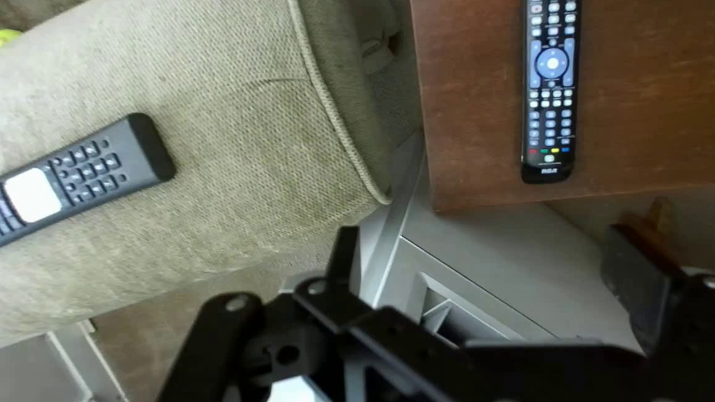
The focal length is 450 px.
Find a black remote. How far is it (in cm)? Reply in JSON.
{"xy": [116, 161], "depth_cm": 31.5}
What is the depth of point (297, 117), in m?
0.334
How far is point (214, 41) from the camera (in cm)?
33.3
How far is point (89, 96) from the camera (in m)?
0.340
